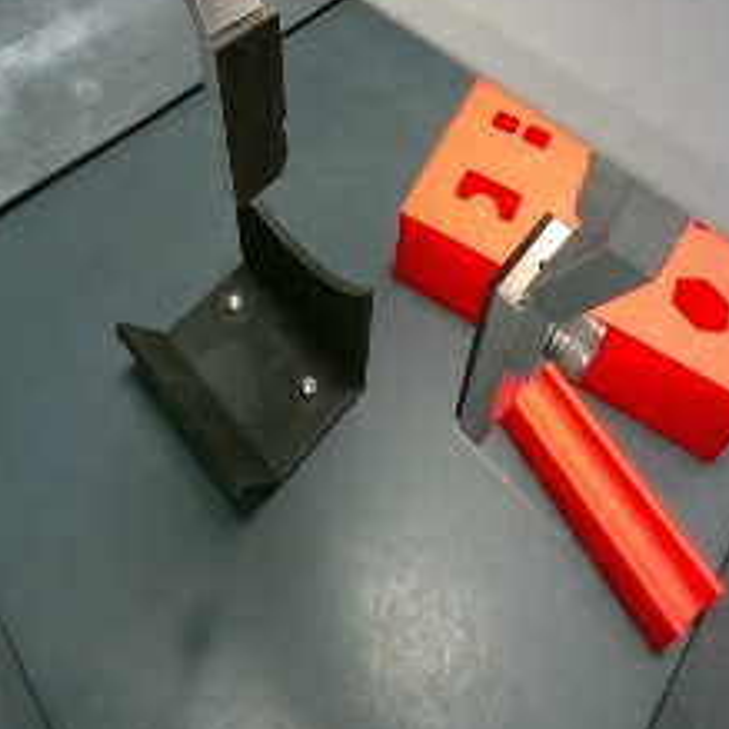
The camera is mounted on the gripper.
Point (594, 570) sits 306mm from the camera.
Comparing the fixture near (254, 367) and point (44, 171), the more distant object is point (44, 171).
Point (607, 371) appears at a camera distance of 346mm.
